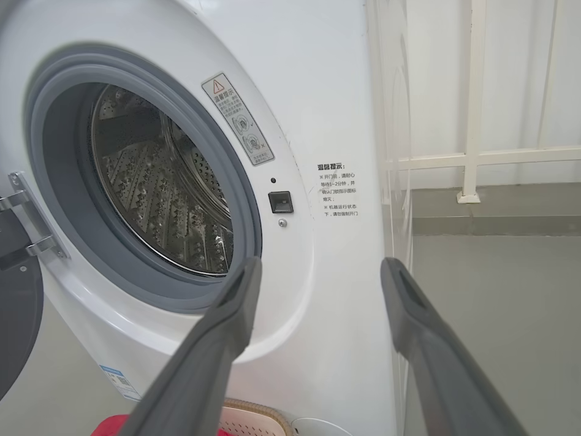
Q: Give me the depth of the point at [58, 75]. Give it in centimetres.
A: 29.8
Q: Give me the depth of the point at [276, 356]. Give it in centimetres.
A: 35.4
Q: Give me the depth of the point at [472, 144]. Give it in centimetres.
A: 82.0
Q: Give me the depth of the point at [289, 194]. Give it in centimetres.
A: 26.5
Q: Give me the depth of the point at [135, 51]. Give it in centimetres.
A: 25.9
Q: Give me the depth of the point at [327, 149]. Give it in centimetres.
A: 21.8
